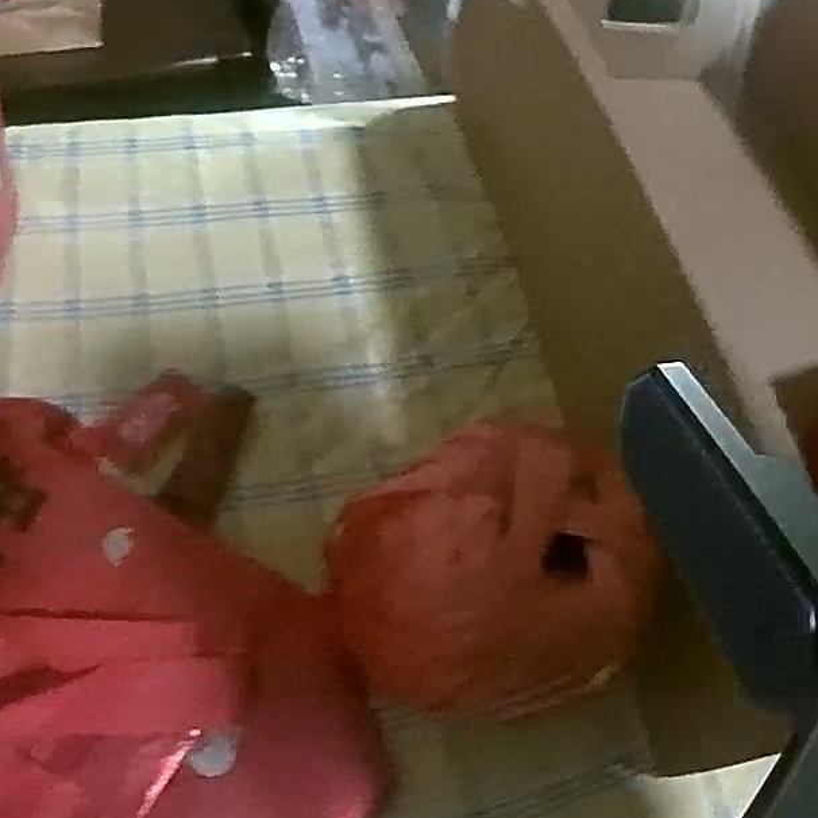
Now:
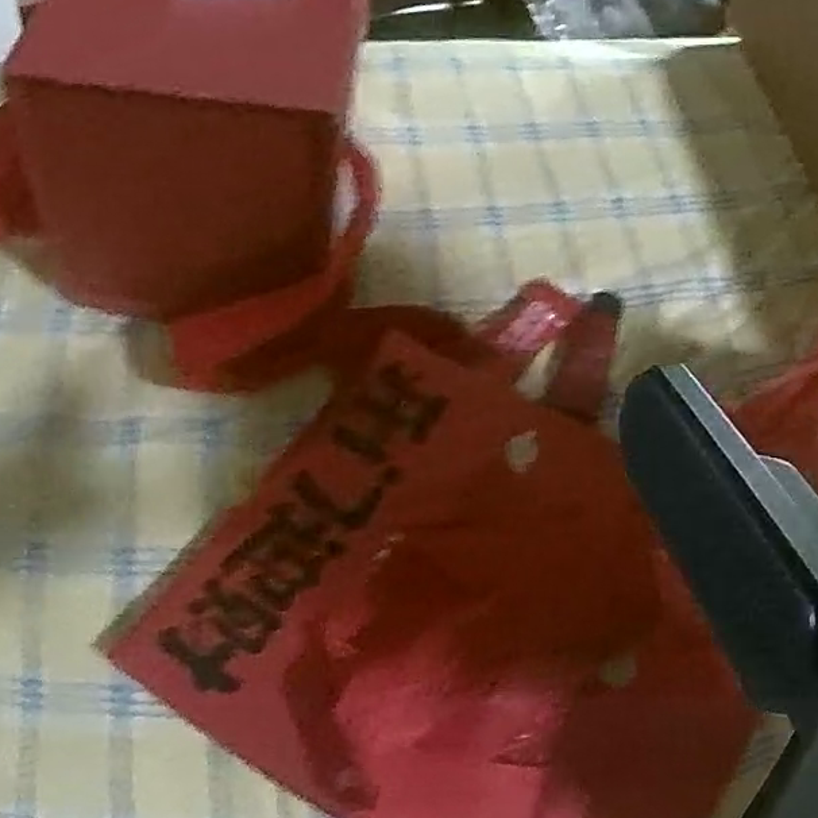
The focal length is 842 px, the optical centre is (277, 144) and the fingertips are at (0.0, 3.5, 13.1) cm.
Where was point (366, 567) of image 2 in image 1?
out of view
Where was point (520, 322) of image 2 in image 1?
[144, 414]
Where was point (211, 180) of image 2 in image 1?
out of view
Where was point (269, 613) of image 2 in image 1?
out of view
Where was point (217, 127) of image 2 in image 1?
out of view
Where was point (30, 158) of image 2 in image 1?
out of view
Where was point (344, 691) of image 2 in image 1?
out of view
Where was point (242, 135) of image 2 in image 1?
out of view
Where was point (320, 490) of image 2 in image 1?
out of view
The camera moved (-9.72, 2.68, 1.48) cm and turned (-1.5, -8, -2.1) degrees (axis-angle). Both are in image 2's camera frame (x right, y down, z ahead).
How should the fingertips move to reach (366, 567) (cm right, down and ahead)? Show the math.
In image 1: out of view, so can't triangulate
Depth ≈ 21.7 cm
Right of the camera ≈ 2.5 cm
Down from the camera ≈ 12.1 cm
Offset = (right, down, depth) − fingertips = (2.5, 12.1, 21.7) − (0.0, 3.5, 13.1) = (2.5, 8.6, 8.6) cm
If I closed now, would that point be between the fingertips? no
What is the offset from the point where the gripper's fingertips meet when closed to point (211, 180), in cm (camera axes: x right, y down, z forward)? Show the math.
In image 1: out of view, so can't triangulate
Depth ≈ 23.1 cm
Right of the camera = (x − centre x) × depth / focal length = (211 − 277) × 23.1 / 842 = -1.8 cm
Down from the camera = (y − centre y) × depth / focal length = (180 − 144) × 23.1 / 842 = 1.0 cm
Offset = (right, down, depth) − fingertips = (-1.8, 1.0, 23.1) − (0.0, 3.5, 13.1) = (-1.8, -2.5, 10.0) cm
If I closed now, would that point be between the fingertips? no
